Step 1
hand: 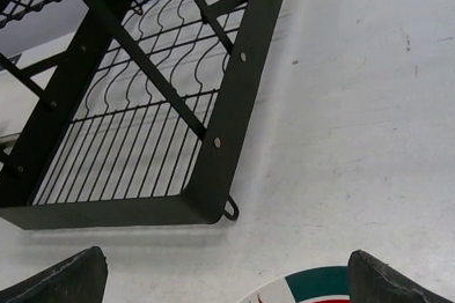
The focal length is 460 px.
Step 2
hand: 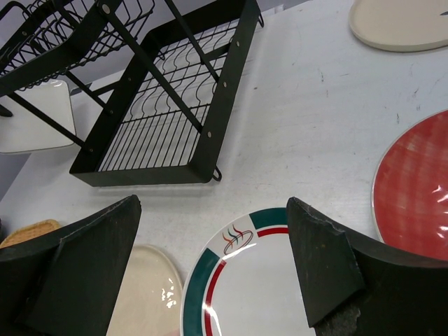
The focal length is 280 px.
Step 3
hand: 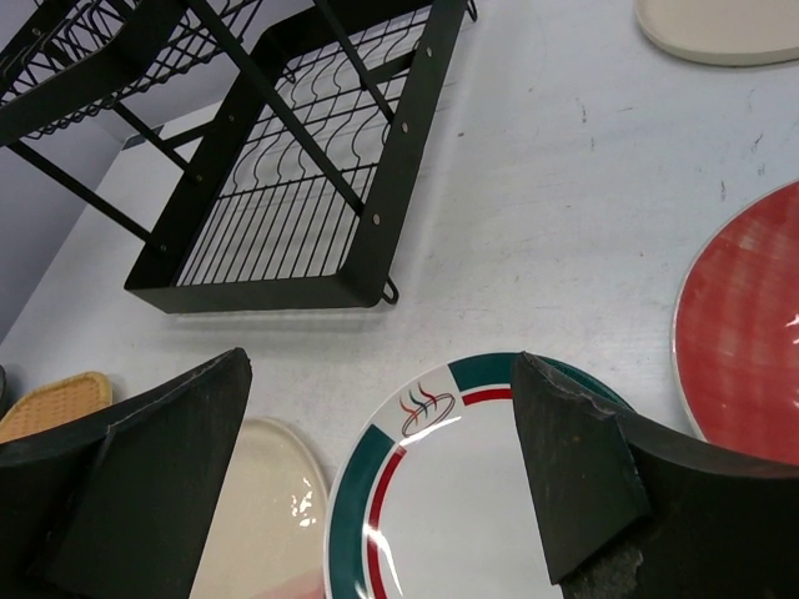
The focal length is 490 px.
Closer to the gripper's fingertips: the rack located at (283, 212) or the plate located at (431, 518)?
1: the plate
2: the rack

1: the plate

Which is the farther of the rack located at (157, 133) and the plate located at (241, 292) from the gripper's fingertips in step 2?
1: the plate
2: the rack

2: the rack

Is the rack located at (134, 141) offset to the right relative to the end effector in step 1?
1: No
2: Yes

1: No

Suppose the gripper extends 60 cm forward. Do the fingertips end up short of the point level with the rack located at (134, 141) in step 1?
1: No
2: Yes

1: No

